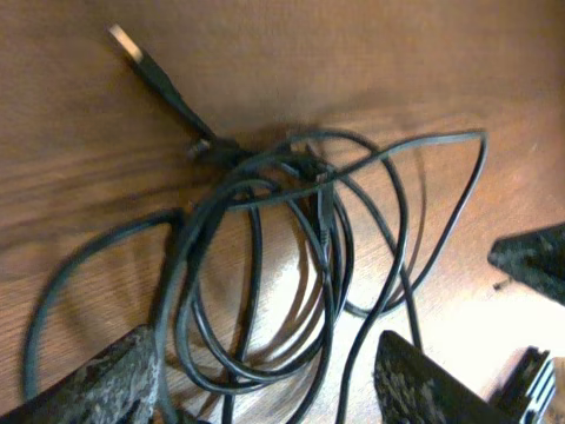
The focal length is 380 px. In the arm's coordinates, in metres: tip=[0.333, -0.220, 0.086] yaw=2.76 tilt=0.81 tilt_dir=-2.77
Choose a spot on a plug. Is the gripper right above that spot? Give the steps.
Plug: at (127, 44)
Where the gripper would land: (136, 295)
Gap right in the picture ≈ -0.010 m
Gap up in the picture ≈ 0.114 m
Picture right, in the arm's axes = (cos(yaw), sin(yaw)) = (cos(2.76), sin(2.76)) = (-0.928, 0.372)
Picture up, in the arm's axes = (-sin(yaw), cos(yaw)) = (-0.372, -0.928)
Move = gap right × picture right + gap up × picture up = -0.010 × (-0.928, 0.372) + 0.114 × (-0.372, -0.928) = (-0.033, -0.110) m
Goal = tip + move = (0.333, -0.220) + (-0.033, -0.110) = (0.300, -0.330) m
Distance to move = √((-0.033)² + (-0.110)²) = 0.115 m
Lined up (within 0.02 m)? 0.115 ≥ 0.02, so no
